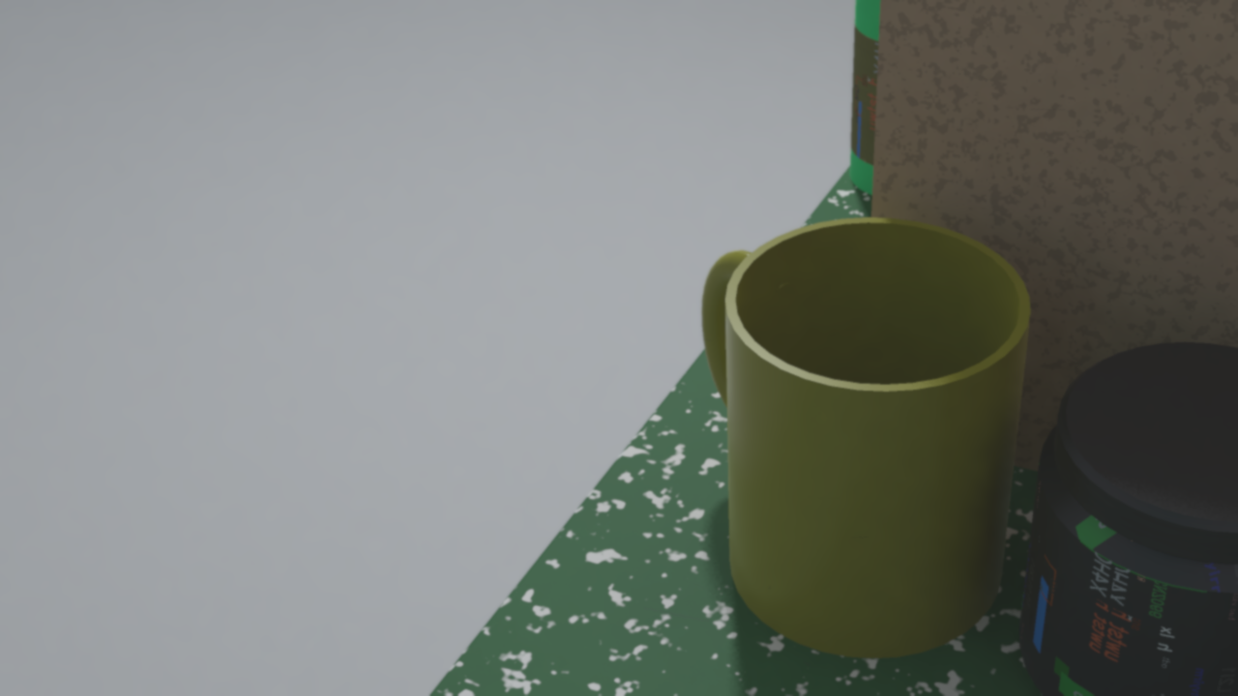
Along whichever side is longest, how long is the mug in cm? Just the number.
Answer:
13.8
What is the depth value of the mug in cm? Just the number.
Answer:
50.6
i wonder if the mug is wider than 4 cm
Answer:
Yes.
